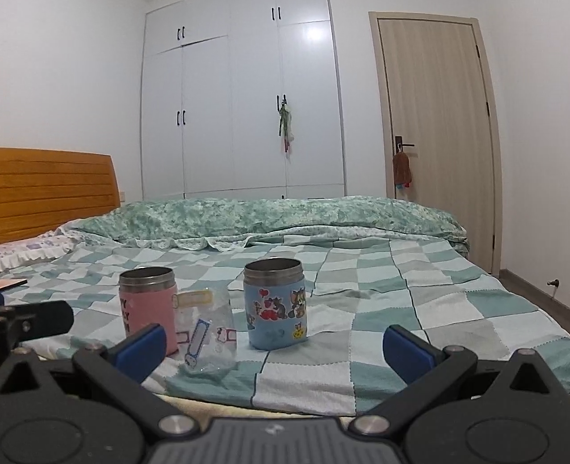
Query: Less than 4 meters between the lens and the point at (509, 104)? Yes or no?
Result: yes
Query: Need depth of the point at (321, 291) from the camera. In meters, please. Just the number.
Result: 0.663
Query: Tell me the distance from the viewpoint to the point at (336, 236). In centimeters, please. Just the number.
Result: 114.9
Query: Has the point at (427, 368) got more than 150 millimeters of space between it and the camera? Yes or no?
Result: no
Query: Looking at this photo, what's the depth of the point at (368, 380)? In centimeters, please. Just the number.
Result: 30.9
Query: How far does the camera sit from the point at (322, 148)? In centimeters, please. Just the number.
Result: 236.7
